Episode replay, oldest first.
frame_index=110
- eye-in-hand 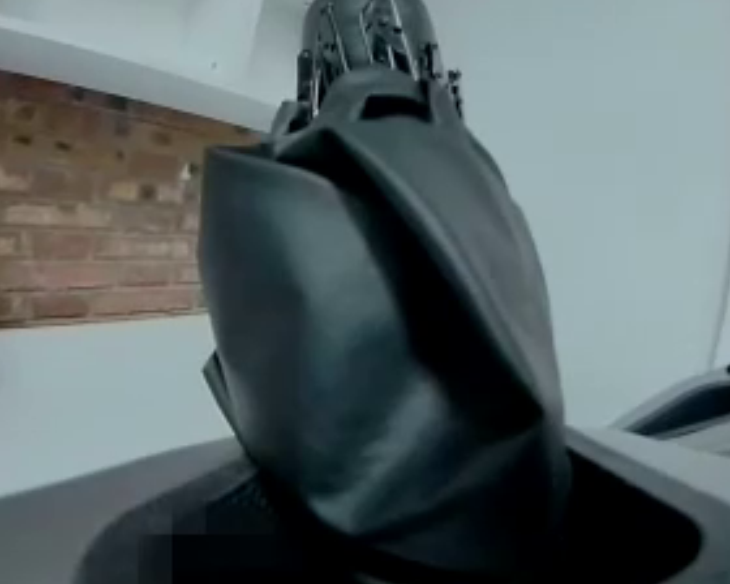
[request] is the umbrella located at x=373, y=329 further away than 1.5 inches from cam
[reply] yes
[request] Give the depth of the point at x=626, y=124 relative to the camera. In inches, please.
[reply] The point at x=626, y=124 sits about 27.6 inches away.
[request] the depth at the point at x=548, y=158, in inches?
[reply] That's 32.4 inches.
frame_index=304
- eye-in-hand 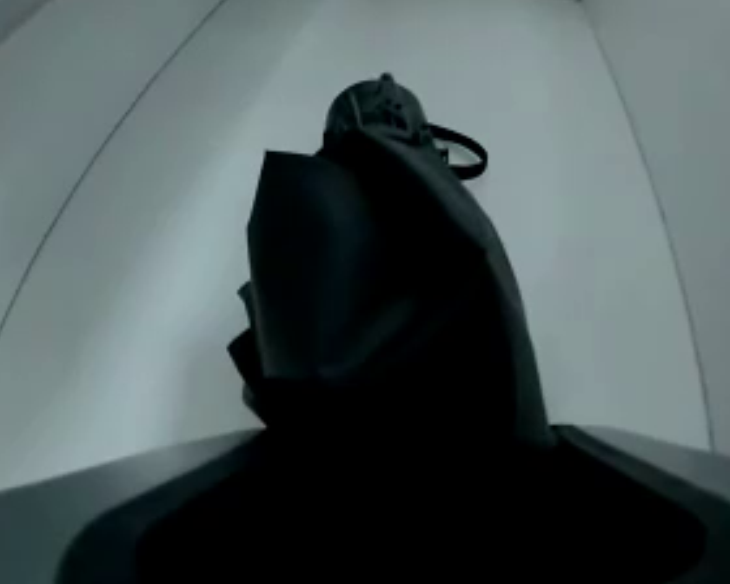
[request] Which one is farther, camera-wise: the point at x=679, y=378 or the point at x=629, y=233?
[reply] The point at x=629, y=233 is the farther one.
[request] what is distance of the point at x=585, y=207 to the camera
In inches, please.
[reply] The point at x=585, y=207 sits about 5.8 inches away.
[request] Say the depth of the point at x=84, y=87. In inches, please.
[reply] Roughly 6.8 inches.
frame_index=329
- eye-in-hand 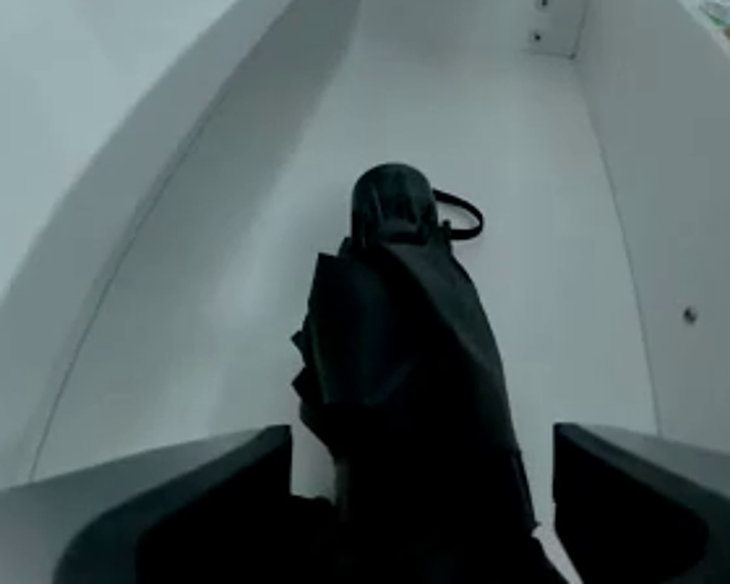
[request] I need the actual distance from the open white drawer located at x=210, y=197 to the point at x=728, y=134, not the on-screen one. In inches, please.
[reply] Best guess: 10.6 inches.
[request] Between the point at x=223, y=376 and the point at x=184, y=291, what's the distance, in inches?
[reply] Somewhere around 2.2 inches.
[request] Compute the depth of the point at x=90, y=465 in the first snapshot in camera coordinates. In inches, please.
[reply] 18.1 inches or so.
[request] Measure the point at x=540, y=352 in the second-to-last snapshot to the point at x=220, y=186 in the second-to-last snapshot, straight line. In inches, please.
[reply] Roughly 6.0 inches.
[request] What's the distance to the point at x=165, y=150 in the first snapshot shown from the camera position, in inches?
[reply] Estimated at 31.7 inches.
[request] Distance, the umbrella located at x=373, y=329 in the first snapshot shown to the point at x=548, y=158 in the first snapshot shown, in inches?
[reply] I'd say 36.1 inches.
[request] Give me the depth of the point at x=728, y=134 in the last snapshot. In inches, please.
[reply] Close to 3.9 inches.
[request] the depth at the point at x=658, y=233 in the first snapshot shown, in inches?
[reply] I'd say 27.0 inches.
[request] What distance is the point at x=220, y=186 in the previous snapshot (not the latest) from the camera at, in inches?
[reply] It's about 6.8 inches away.
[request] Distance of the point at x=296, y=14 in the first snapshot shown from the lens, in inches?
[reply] Roughly 33.3 inches from the viewpoint.
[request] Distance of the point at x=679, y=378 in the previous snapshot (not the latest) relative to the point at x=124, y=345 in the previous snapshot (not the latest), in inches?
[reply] Roughly 8.0 inches.
